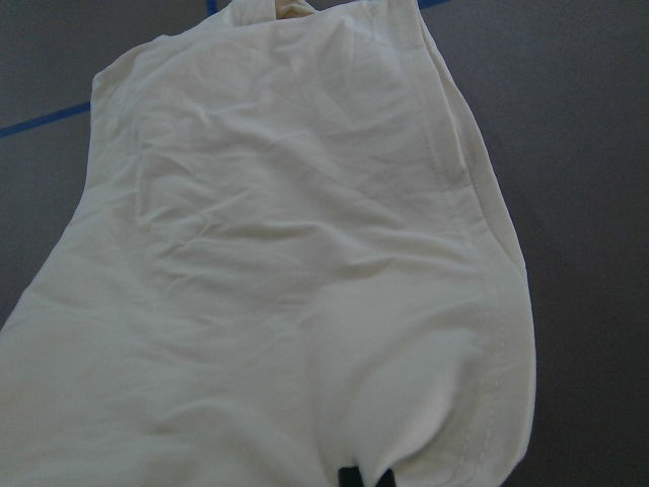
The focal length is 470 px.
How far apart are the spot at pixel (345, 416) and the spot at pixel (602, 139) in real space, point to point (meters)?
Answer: 0.236
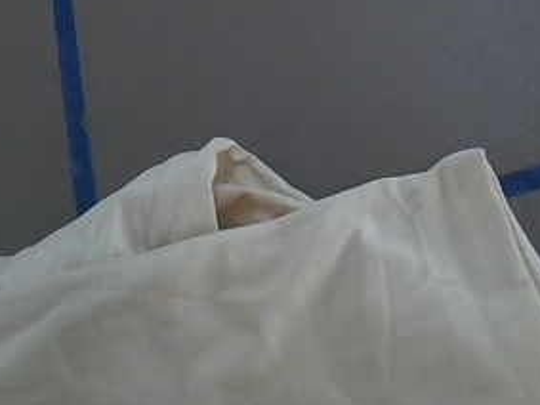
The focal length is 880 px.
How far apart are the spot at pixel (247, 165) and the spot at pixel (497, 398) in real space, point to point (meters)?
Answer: 0.138
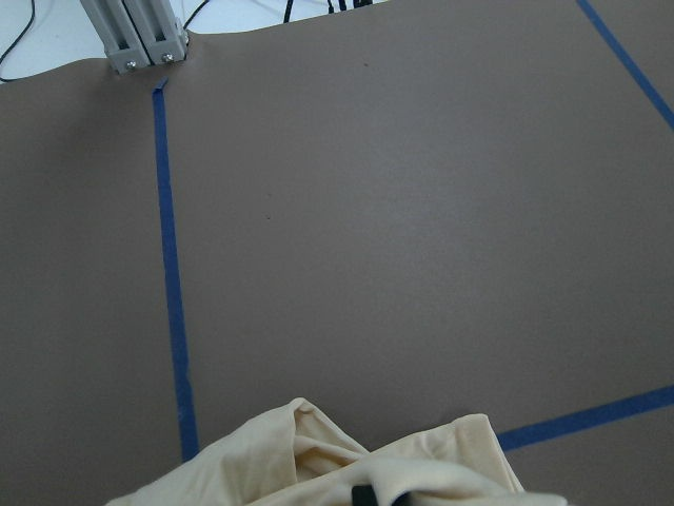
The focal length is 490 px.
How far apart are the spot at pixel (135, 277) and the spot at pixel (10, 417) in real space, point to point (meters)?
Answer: 0.111
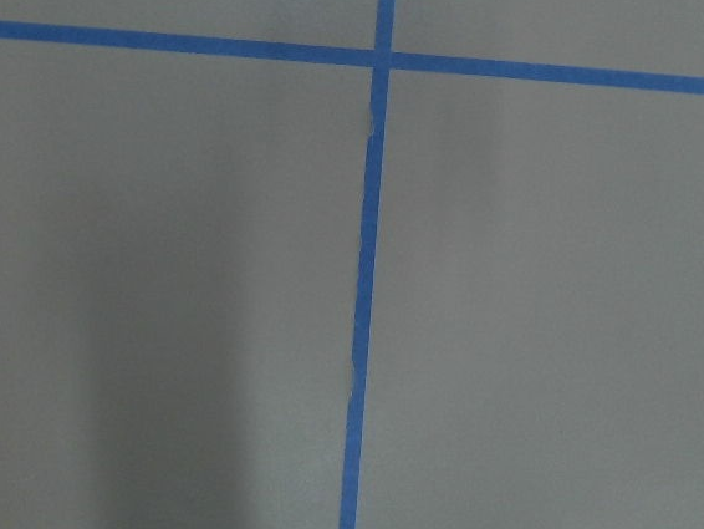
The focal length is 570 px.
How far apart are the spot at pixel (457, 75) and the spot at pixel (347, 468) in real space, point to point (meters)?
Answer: 0.242
